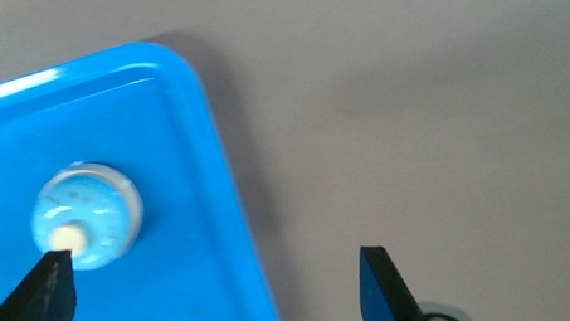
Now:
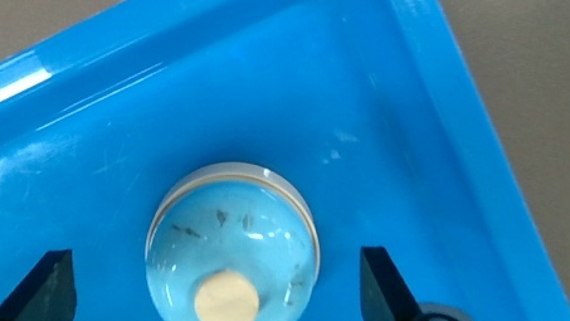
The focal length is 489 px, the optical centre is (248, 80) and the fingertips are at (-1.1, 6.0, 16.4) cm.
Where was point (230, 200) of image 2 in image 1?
[81, 187]
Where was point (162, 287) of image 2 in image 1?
[37, 225]
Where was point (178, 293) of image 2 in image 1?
[43, 231]
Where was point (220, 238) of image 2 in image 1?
[71, 206]
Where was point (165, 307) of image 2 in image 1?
[37, 235]
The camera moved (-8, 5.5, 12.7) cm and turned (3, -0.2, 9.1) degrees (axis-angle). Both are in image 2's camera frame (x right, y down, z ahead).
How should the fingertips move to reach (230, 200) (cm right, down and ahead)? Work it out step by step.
Match in image 1: (81, 187)
Lens distortion: small
Corrected for the turn = (81, 187) rotated by (-3, 0.2, -9.1) degrees = (102, 239)
Parallax in x = 102 - 230 = -128 px
Pixels from centre = 102 - 248 = -146 px
Depth = (focal length * move right - pixels from centre * move ahead) / parallax = (489 * (-8) - (-146) * 12.7) / (-128) = (-3912 - (-1854.2)) / (-128) = -2057.8 / (-128) = 16.1 cm
Right of the camera = (x - centre x) * depth / focal length = (230 - 248) * 16.1 / 489 = -0.6 cm
Down from the camera = (y - centre y) * depth / focal length = (200 - 80) * 16.1 / 489 = 4.0 cm
From the fingertips = (right, down, depth) - fingertips = (-0.6, 4.0, 16.1) - (-1.1, 6.0, 16.4) = (0.5, -2.0, -0.3) cm
Would closing now pinch that exact spot? no
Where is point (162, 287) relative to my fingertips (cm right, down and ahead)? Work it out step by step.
Match in image 1: (37, 225)
Lens distortion: small
Corrected for the turn = (37, 225) rotated by (-3, 0.2, -9.1) degrees = (63, 285)
Parallax in x = 63 - 162 = -99 px
Pixels from centre = 63 - 248 = -185 px
Depth = (focal length * move right - pixels from centre * move ahead) / parallax = (489 * (-8) - (-185) * 12.7) / (-99) = (-3912 - (-2349.5)) / (-99) = -1562.5 / (-99) = 15.8 cm
Right of the camera = (x - centre x) * depth / focal length = (162 - 248) * 15.8 / 489 = -2.8 cm
Down from the camera = (y - centre y) * depth / focal length = (287 - 80) * 15.8 / 489 = 6.7 cm
From the fingertips = (right, down, depth) - fingertips = (-2.8, 6.7, 15.8) - (-1.1, 6.0, 16.4) = (-1.7, 0.7, -0.6) cm
Would closing now pinch that exact spot? yes
